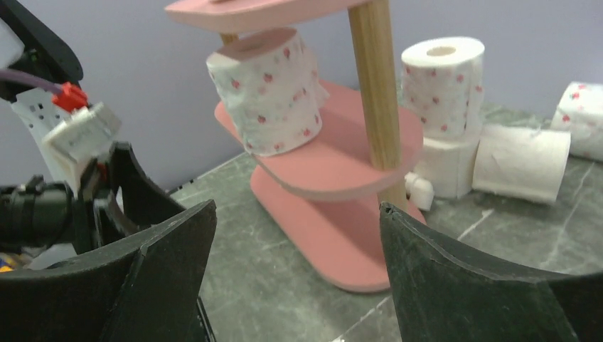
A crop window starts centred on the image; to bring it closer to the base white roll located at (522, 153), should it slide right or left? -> right
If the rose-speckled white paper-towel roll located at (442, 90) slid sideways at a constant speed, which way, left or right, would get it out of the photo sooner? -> right
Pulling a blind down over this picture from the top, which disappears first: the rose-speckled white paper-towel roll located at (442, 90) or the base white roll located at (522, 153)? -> the rose-speckled white paper-towel roll
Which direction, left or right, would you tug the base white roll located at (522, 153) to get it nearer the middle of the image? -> left
